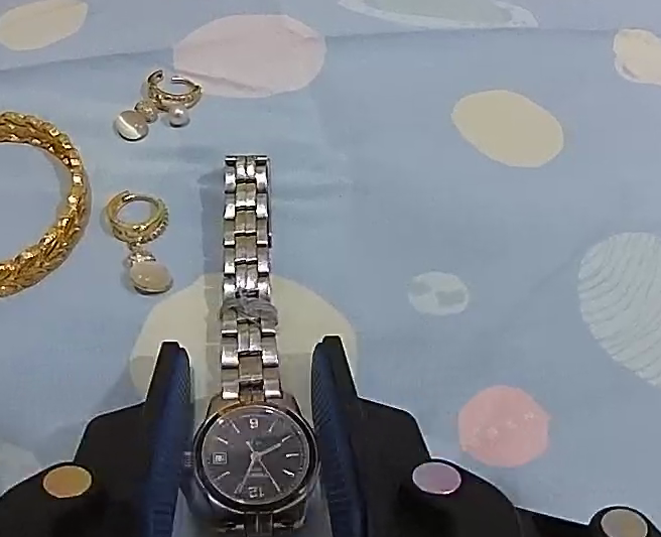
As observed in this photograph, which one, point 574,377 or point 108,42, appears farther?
point 108,42

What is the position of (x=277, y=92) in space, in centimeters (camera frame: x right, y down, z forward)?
(-1.5, -5.3, 18.3)

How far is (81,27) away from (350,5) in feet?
0.323

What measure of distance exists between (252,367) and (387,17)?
14.5cm

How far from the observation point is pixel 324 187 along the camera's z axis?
0.163 m

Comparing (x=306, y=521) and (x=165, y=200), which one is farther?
(x=165, y=200)

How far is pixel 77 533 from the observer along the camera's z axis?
7.0 cm

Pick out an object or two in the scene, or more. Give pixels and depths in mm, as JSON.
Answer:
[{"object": "bed", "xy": [553, 239], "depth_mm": 160}, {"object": "silver watch", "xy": [253, 455], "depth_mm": 111}]

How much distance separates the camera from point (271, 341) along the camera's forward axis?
130 mm

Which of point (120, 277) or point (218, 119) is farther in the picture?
point (218, 119)

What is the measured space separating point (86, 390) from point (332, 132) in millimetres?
98

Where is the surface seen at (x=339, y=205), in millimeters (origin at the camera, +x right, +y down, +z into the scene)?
(2, -16, 160)

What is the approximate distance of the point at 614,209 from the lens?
16.8cm

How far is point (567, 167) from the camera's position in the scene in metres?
0.176

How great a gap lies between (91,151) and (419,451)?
0.123m

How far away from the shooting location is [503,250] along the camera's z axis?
0.156m

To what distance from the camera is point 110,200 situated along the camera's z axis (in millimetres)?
152

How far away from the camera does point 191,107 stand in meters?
0.176
